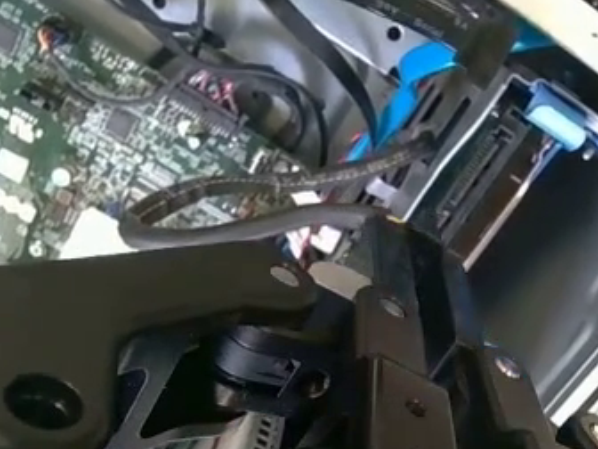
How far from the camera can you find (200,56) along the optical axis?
12.66 inches

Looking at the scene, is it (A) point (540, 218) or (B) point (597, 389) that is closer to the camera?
(B) point (597, 389)

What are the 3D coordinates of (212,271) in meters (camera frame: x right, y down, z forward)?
(-0.012, 0.007, 0.106)

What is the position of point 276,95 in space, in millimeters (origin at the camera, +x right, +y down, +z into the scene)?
(-9, -56, 322)

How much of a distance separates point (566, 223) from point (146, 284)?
211mm

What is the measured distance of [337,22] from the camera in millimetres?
236

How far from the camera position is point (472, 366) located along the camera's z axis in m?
0.12

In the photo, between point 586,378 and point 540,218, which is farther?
point 540,218

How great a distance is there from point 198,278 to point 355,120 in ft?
0.79

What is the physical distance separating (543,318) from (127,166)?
20.4cm

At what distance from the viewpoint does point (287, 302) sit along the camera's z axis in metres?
0.11

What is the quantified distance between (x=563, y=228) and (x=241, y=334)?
7.82 inches

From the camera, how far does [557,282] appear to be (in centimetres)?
24.8

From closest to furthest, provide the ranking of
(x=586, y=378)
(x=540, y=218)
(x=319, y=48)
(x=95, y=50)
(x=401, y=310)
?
(x=401, y=310) → (x=586, y=378) → (x=319, y=48) → (x=540, y=218) → (x=95, y=50)

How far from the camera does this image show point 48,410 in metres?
0.07

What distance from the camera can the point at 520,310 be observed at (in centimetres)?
26.1

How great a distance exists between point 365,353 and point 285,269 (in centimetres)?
2.0

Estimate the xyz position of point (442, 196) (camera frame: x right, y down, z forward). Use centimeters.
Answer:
(4.1, -0.8, 20.1)

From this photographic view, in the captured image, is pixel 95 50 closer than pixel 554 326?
No

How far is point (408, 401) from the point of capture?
92mm

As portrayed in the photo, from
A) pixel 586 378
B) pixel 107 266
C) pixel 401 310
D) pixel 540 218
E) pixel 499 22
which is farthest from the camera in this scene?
pixel 540 218

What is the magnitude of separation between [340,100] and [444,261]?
18.9cm

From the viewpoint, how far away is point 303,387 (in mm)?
111
